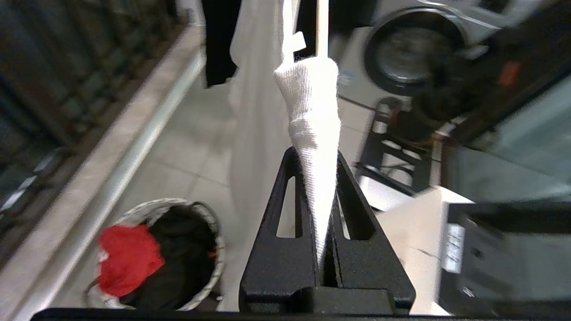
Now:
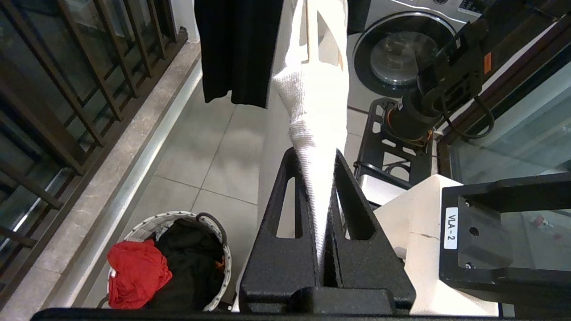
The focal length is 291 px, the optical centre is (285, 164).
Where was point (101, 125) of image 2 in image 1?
[98, 105]
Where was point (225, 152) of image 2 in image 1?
[224, 140]
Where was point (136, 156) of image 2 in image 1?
[133, 139]
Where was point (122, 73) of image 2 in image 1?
[123, 53]
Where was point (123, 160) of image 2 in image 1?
[119, 143]
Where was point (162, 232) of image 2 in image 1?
[155, 218]
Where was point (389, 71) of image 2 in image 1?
[396, 67]
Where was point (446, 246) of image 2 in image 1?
[448, 268]
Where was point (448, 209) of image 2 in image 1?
[452, 228]
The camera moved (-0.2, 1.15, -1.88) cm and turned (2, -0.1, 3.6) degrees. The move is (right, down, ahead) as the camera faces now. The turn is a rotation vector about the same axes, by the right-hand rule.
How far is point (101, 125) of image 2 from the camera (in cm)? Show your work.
Same point in image 1: (98, 105)
Lens distortion: small
With the camera's turn undone = (98, 105) rotated by (-2, 0.1, -3.6) degrees = (97, 127)
Shift in x = 97 − 101 = -4 px, too small to triangulate
Depth by eye ≈ 109.7 cm
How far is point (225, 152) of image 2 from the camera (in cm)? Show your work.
Same point in image 1: (224, 140)
Lens distortion: small
With the camera's turn undone = (224, 140) rotated by (-2, 0.1, -3.6) degrees = (224, 154)
Shift in y = 154 − 152 = 2 px, too small to triangulate
Depth by eye ≈ 155.5 cm
